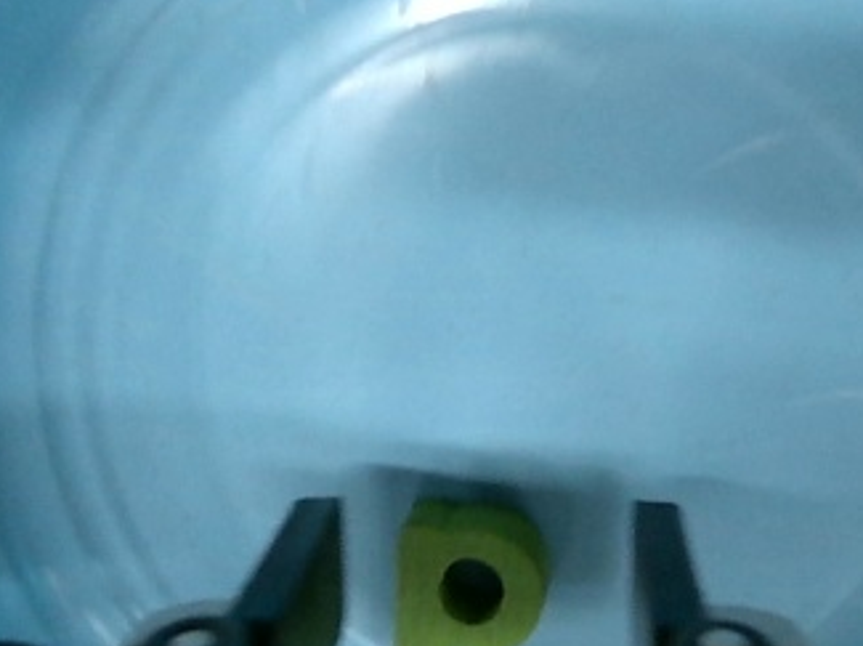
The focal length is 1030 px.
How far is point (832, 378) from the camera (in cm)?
16.1
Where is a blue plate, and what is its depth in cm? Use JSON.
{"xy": [588, 99], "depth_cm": 15.6}
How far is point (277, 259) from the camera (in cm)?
16.4
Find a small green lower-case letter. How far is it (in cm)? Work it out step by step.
Position in the image: (471, 559)
Opposite edges: (398, 596), (541, 602)
Size in pixels = √((541 - 398)² + (602 - 596)²) = 143 px
Actual size ≈ 2.3 cm
Distance = focal length × actual size / size in pixels = 1030 × 2.3 / 143 = 16.6 cm
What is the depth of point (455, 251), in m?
0.162
